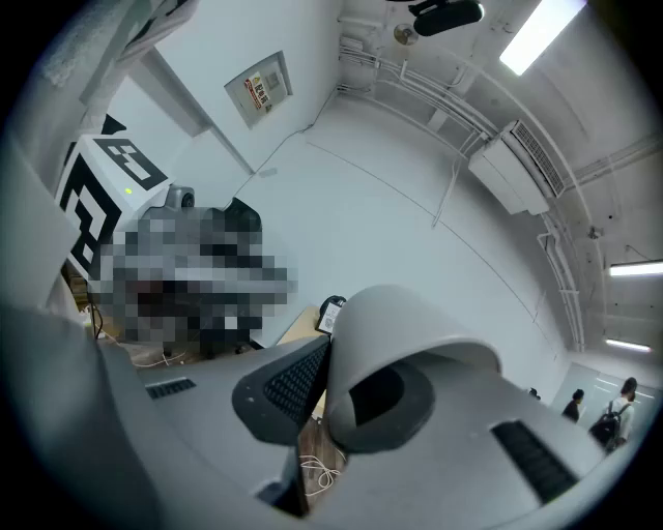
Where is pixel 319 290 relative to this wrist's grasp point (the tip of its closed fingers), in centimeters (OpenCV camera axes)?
(-12.4, 20.1, 133.8)

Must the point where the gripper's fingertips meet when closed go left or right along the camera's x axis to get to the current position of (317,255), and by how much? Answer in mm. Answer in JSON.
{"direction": "left", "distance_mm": 145}

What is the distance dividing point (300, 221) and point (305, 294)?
2.348 feet

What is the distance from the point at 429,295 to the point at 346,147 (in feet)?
6.095

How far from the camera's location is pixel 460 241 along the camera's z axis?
4.828ft

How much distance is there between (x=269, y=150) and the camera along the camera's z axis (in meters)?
1.398

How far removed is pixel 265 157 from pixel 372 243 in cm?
145.0

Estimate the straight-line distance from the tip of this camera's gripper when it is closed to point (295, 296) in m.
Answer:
1.404

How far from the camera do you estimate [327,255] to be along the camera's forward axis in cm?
147.0

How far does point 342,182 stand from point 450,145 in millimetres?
1491

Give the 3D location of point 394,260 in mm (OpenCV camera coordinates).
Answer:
(586, -28, 1461)

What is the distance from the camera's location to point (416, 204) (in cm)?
150.5

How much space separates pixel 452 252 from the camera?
4.804ft

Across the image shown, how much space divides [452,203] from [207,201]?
101.38 inches

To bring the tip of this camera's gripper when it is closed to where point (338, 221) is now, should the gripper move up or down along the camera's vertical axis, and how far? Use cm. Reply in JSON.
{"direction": "up", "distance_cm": 46.6}

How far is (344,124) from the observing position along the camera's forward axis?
158.4 centimetres

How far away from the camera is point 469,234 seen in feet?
4.845

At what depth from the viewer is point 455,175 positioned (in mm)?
1451

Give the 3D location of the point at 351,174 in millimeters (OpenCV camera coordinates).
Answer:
(193, -949, 1536)

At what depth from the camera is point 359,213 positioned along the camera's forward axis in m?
1.500

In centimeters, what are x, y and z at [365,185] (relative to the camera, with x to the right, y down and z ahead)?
(33.0, -81.1, 152.4)

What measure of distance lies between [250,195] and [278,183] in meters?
0.336
